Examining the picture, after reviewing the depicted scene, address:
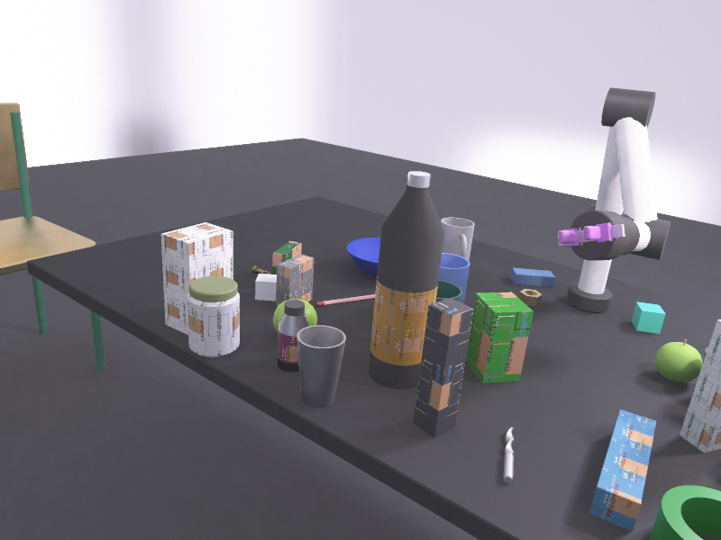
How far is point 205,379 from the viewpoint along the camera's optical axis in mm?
2026

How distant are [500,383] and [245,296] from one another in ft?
1.656

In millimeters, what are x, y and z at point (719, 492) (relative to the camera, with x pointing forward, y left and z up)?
(631, -386, -240)

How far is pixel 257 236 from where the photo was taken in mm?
1463

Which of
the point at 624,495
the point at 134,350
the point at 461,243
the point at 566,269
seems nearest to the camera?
the point at 624,495

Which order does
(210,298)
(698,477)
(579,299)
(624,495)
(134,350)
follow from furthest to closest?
(134,350)
(579,299)
(210,298)
(698,477)
(624,495)

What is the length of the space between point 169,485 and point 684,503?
129.3cm

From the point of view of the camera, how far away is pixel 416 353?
84.6cm

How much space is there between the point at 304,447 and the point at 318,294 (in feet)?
2.450

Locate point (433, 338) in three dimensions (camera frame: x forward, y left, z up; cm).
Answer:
(72.6, -9.1, -8.5)

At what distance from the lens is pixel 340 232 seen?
5.058 feet

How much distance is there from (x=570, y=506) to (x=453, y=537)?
88.3cm

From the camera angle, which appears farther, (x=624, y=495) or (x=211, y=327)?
(x=211, y=327)

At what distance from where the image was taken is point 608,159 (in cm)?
105.8

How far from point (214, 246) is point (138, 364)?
1.317m

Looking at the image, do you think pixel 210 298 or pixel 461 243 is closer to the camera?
pixel 210 298

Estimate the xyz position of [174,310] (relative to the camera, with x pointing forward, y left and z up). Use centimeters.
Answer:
(96.7, 30.6, -6.6)

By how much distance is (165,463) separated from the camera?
1.619 m

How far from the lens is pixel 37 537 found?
4.456 feet

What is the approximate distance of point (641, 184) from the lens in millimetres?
977

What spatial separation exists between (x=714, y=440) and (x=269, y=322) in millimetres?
687

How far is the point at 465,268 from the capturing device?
1.058 meters

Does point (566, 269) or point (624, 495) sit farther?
point (566, 269)
